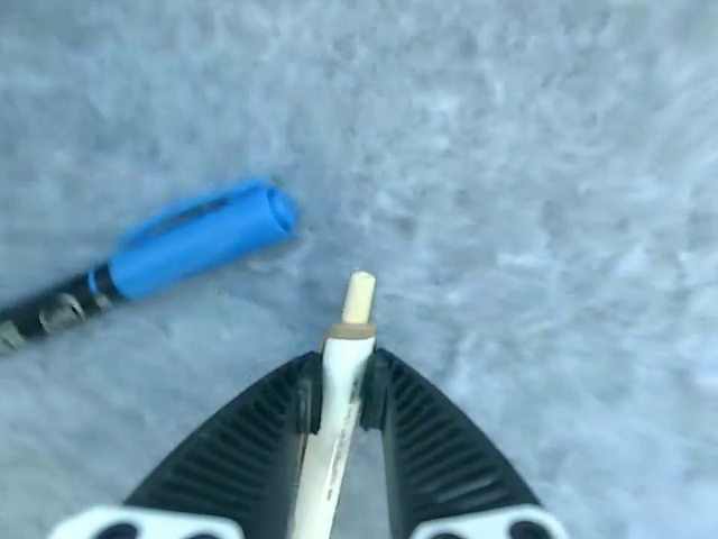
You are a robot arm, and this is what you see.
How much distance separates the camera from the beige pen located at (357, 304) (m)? About 0.121 m.
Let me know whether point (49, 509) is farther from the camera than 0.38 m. No.
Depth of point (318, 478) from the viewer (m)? About 0.127 m.
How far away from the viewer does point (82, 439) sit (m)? About 0.143 m.
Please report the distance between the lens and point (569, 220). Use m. About 0.112 m.
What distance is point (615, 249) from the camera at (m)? About 0.114 m.
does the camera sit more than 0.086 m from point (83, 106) Yes.
